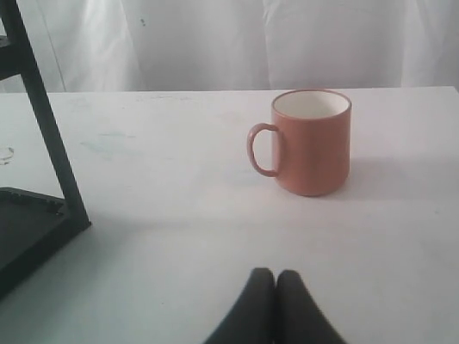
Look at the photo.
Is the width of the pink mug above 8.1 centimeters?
yes
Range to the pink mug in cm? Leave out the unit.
41.4
